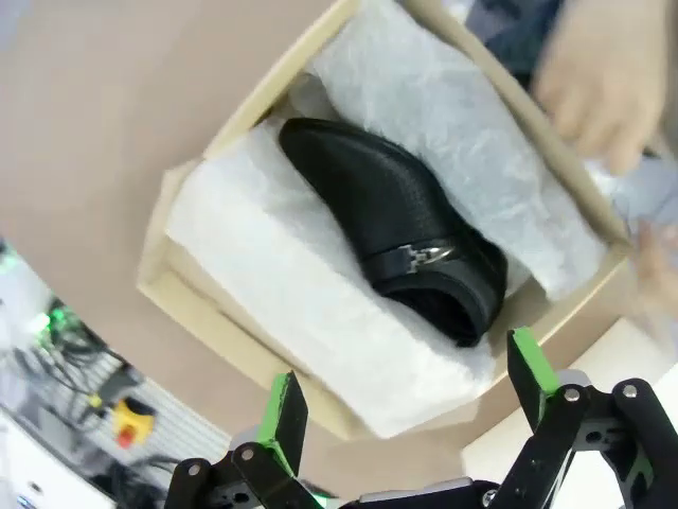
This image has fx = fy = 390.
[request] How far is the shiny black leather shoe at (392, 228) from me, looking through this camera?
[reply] It's 12.9 inches away.
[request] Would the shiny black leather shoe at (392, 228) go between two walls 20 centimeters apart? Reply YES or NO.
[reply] YES
